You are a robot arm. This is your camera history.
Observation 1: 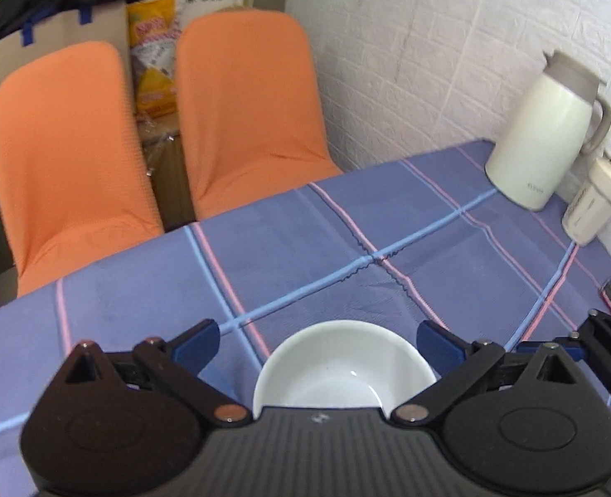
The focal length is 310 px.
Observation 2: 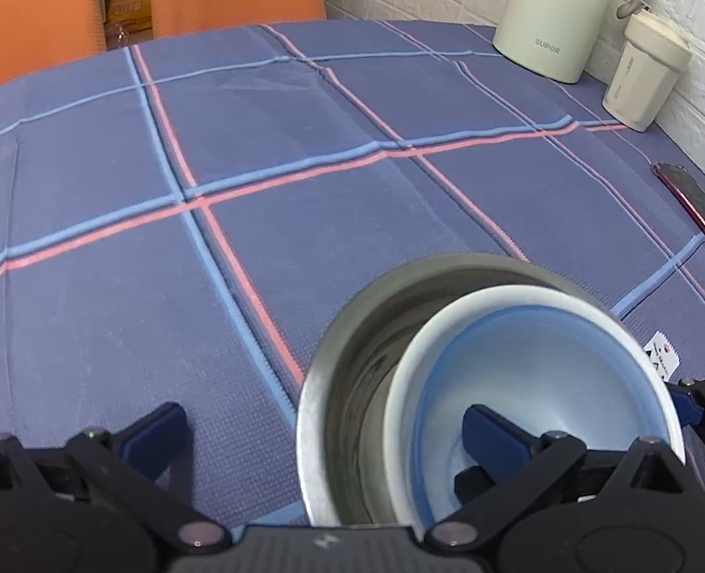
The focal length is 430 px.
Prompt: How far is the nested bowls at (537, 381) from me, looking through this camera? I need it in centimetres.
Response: ~15.6 cm

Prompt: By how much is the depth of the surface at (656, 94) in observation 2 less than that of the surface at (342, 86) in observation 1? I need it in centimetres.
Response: 46.8 cm

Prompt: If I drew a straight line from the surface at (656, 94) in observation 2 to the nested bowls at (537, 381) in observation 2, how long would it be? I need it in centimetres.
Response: ~46.9 cm

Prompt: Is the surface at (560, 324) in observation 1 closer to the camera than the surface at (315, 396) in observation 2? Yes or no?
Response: No

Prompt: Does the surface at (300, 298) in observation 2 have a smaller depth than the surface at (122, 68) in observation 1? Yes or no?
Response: Yes

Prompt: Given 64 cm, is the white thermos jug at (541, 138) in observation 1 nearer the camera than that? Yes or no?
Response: Yes

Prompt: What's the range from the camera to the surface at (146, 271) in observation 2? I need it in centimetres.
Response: ~18.9 cm

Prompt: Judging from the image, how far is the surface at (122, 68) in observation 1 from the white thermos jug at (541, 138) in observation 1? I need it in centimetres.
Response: ~74.4 cm

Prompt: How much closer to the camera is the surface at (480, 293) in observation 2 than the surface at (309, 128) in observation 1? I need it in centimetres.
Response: 65.2 cm

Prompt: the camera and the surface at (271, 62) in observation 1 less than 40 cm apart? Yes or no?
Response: No

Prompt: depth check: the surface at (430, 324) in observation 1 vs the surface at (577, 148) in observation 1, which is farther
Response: The surface at (577, 148) in observation 1

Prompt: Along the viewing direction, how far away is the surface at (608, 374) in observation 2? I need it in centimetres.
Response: ~14.1 cm

